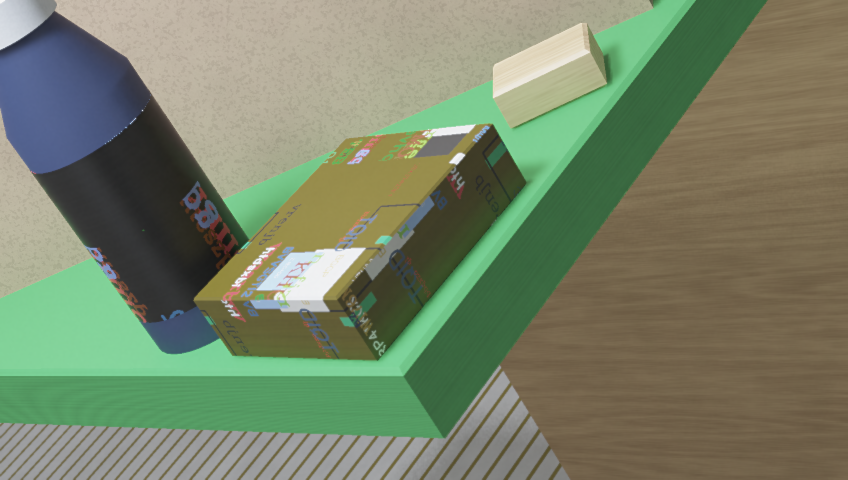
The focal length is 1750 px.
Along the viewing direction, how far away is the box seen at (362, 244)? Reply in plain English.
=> Roughly 54.8 centimetres from the viewpoint.
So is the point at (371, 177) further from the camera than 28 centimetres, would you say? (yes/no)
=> Yes.
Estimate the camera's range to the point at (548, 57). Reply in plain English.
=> Roughly 62.2 centimetres.
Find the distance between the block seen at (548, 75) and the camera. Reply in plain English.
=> 61.6 centimetres.
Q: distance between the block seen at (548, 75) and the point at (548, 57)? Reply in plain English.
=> They're about 0.9 centimetres apart.
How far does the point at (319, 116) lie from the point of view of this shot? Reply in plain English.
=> Roughly 69.1 centimetres from the viewpoint.
